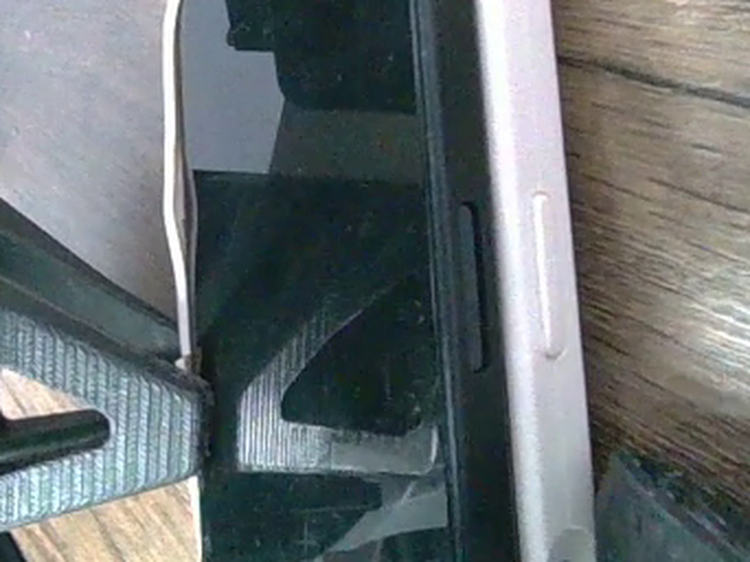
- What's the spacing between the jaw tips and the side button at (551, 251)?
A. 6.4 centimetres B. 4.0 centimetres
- B
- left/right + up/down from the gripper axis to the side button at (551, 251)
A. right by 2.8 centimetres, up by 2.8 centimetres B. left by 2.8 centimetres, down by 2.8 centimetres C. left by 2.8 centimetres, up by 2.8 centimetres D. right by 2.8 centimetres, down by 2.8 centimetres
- A
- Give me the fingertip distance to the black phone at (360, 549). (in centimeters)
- 1.5 centimetres.
